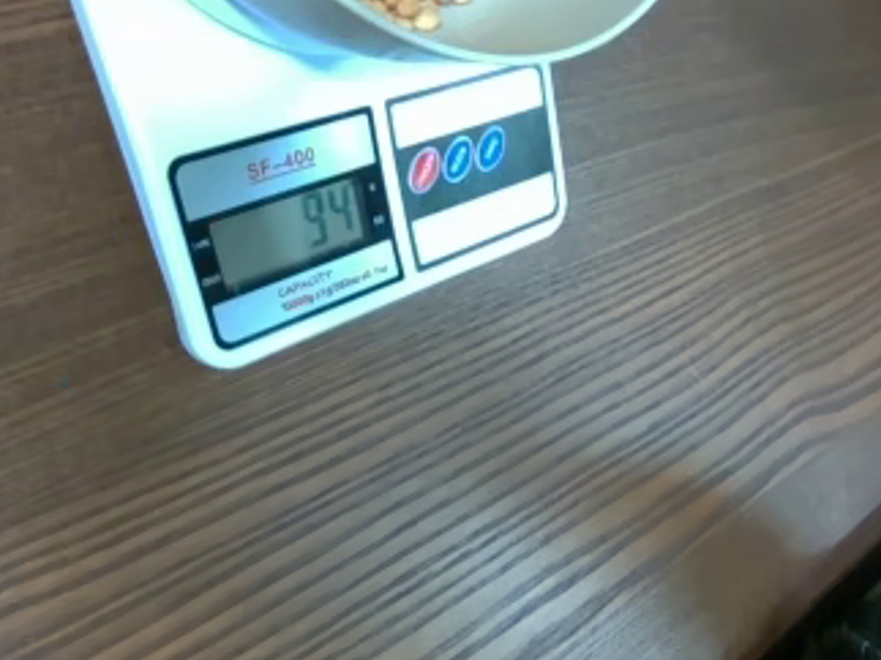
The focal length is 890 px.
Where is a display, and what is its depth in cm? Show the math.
Position in the image: (274, 235)
Endpoints: (280, 201), (302, 268)
Apparent size = √((302 - 280)² + (268 - 201)²) = 71 px
Physical size ≈ 2.1 cm
Distance = focal length · physical size / apparent size = 890 · 2.1 / 71 = 26.3 cm
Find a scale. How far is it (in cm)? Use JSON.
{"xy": [347, 175], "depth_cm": 26.7}
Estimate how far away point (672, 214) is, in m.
0.38
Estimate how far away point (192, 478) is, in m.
0.27
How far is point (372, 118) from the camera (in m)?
0.27
